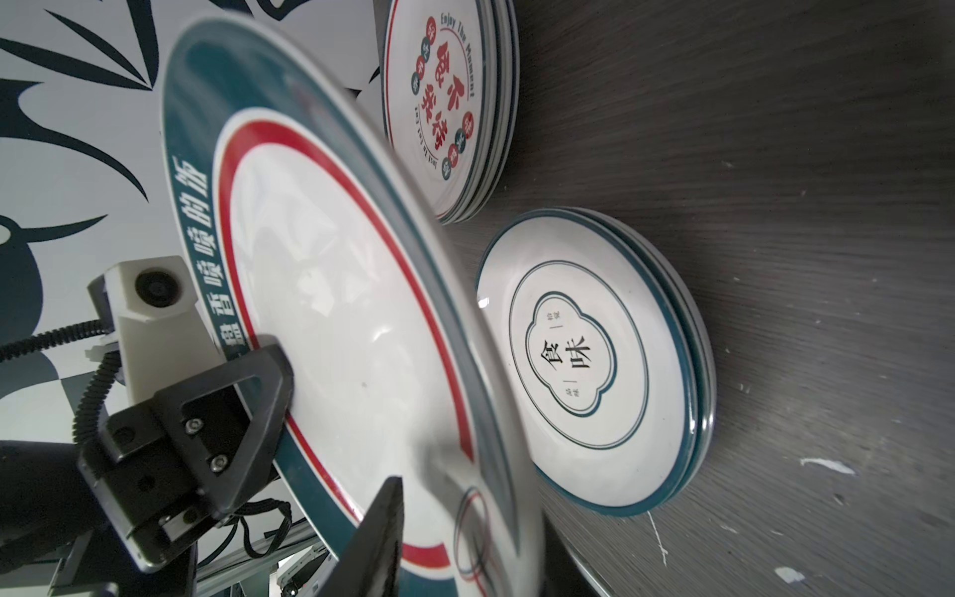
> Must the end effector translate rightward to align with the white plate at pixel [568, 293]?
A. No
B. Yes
B
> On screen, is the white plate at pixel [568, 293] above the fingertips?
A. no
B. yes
B
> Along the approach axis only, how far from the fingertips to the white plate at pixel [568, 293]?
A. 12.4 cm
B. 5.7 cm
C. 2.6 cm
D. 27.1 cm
A
